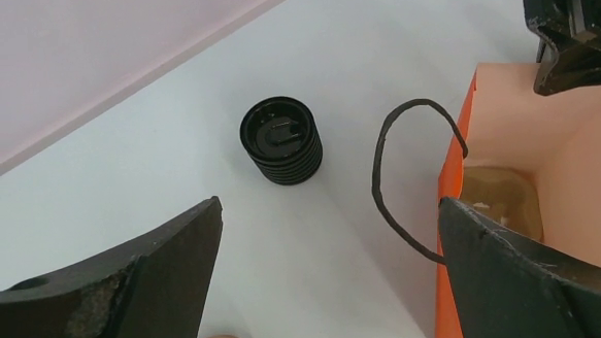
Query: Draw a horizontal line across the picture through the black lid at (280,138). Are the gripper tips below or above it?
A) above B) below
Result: B
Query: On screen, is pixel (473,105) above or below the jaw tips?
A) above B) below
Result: A
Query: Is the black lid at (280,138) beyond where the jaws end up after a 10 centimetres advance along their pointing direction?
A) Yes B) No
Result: A
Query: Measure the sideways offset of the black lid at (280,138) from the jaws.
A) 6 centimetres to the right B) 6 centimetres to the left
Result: B
